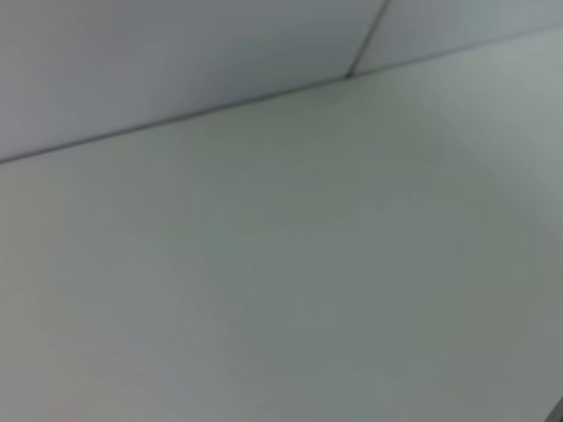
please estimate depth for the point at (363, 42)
It's about 50.6 centimeters away.

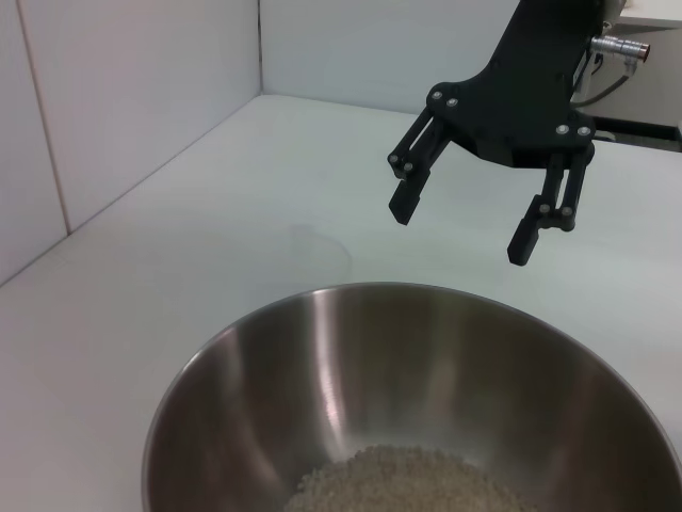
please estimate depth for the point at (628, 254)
It's about 56.6 centimeters away.

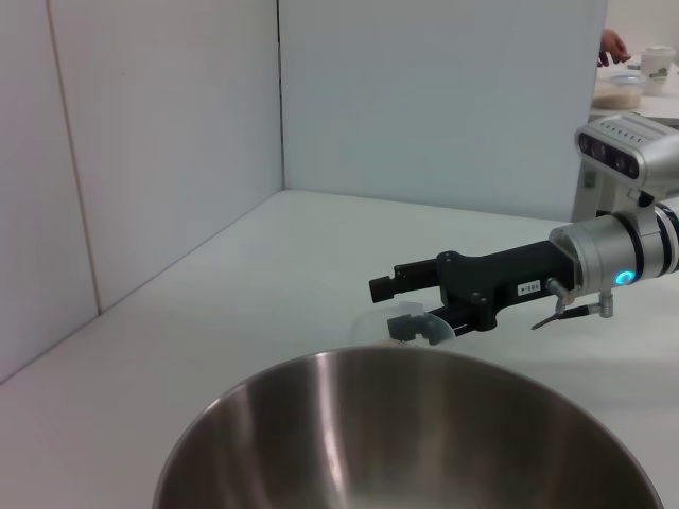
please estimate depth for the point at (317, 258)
It's about 72.3 centimeters away.

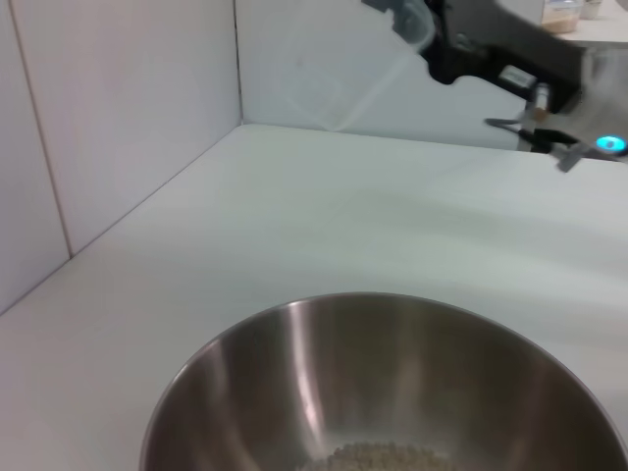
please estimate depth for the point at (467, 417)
It's about 36.6 centimeters away.

